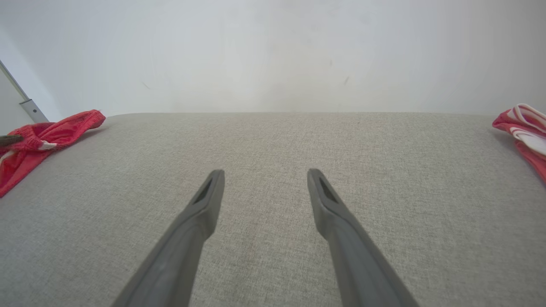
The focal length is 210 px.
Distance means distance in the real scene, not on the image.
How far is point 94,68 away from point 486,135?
0.91m

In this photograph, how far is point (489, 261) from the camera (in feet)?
0.36

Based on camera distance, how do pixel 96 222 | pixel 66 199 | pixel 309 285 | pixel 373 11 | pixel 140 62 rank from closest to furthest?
1. pixel 309 285
2. pixel 96 222
3. pixel 66 199
4. pixel 373 11
5. pixel 140 62

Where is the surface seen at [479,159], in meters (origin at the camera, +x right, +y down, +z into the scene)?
(0.181, 0.007, 0.176)

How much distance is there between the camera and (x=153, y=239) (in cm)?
15.6

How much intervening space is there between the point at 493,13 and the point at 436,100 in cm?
15.0

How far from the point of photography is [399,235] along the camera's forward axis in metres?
0.13

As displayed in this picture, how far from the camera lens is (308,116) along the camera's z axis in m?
0.31

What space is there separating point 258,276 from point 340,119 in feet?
0.73

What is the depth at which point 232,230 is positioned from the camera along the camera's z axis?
15.1cm

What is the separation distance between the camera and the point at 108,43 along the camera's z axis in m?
0.56

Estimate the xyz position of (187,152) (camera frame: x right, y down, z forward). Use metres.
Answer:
(-0.102, 0.001, 0.249)

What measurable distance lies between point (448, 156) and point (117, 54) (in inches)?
29.64

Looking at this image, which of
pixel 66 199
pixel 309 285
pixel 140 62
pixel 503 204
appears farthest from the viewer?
pixel 140 62

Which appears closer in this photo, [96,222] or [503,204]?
[503,204]

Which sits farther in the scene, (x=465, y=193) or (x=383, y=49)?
(x=383, y=49)

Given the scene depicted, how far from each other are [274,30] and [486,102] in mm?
414

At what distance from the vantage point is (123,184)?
0.708ft

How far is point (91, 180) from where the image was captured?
232 millimetres

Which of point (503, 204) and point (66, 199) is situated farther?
point (66, 199)

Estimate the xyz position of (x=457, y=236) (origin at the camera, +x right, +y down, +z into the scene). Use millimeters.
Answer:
(113, 52, 124)

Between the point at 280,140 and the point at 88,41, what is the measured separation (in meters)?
0.70

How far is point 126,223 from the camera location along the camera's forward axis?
0.17m
